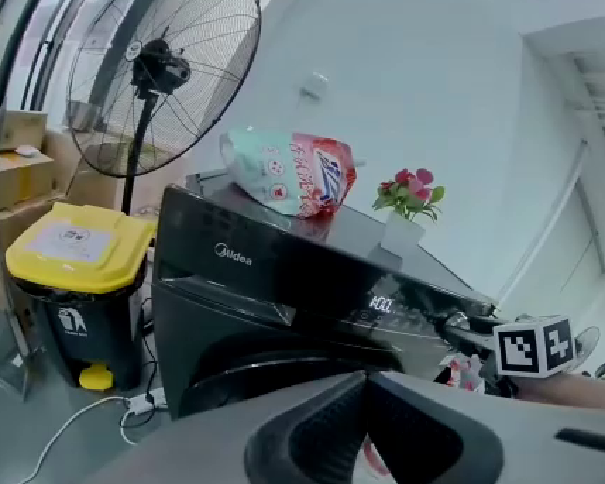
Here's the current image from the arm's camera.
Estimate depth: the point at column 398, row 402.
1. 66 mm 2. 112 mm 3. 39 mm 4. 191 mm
1
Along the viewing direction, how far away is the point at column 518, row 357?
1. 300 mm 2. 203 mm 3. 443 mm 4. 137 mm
4
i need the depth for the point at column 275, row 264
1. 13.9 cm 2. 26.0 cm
2
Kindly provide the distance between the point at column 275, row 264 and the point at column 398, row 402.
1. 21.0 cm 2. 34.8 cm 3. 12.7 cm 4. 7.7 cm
1
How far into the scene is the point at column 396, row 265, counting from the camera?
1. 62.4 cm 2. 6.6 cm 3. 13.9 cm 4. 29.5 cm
4
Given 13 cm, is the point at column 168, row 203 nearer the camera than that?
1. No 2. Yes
1
